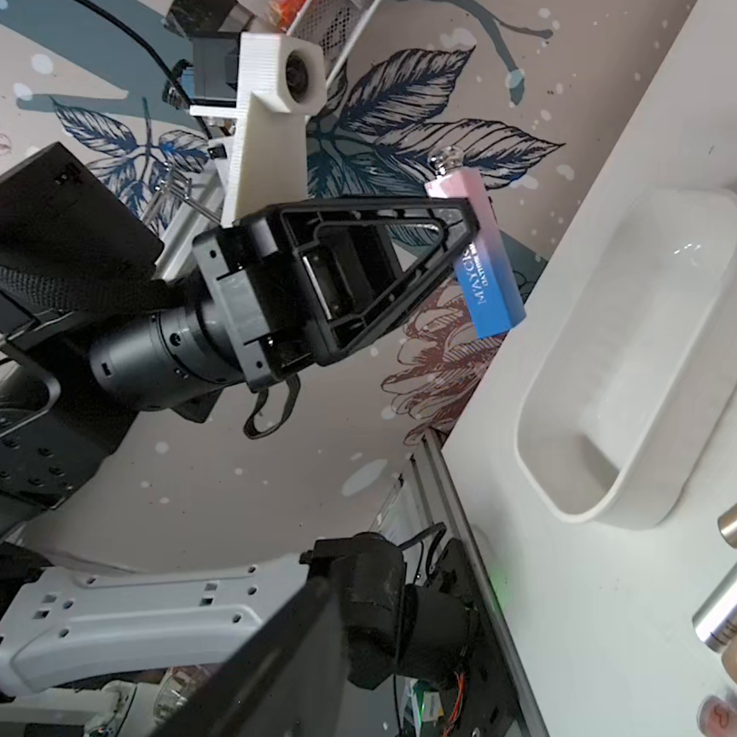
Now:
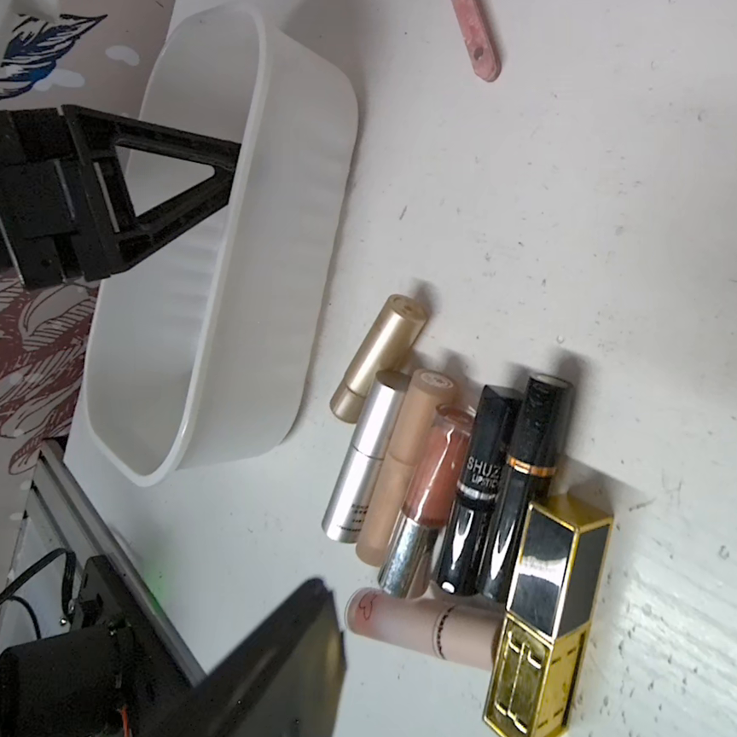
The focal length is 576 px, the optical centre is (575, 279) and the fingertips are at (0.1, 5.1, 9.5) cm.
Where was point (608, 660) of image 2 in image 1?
out of view
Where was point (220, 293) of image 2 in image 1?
[658, 407]
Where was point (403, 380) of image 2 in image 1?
out of view
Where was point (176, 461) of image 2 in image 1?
[593, 516]
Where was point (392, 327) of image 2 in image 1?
out of view
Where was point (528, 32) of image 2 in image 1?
out of view
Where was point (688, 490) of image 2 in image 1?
out of view
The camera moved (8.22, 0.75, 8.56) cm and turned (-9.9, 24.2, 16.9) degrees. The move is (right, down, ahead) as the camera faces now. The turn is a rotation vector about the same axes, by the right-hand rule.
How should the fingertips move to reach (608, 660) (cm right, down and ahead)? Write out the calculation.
Same point in image 1: out of view, so can't triangulate
Depth by eye ≈ 20.4 cm
Right of the camera ≈ 1.2 cm
Down from the camera ≈ 12.6 cm
From the fingertips = (right, down, depth) - fingertips = (1.2, 12.6, 20.4) - (0.1, 5.1, 9.5) = (1.1, 7.5, 10.9) cm
Between the fingers? no
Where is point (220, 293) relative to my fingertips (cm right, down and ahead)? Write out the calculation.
Same point in image 1: (658, 407)
Lens distortion: small
With the camera's turn undone = (658, 407) rotated by (9.9, -24.2, -16.9) degrees = (433, 314)
Shift in x = 433 - 220 = 213 px
Pixels from centre = 433 - 575 = -142 px
Depth = (focal length · move right - pixels from centre · move ahead) / shift = (576 · 8.22 - (-142) · 8.56) / 213 = (4734.72 - (-1215.52)) / 213 = 5950.24 / 213 = 27.9 cm
Right of the camera = (x - centre x) · depth / focal length = (220 - 575) · 27.9 / 576 = -17.2 cm
Down from the camera = (y - centre y) · depth / focal length = (293 - 279) · 27.9 / 576 = 0.7 cm
From the fingertips = (right, down, depth) - fingertips = (-17.2, 0.7, 27.9) - (0.1, 5.1, 9.5) = (-17.3, -4.4, 18.4) cm
Between the fingers? no
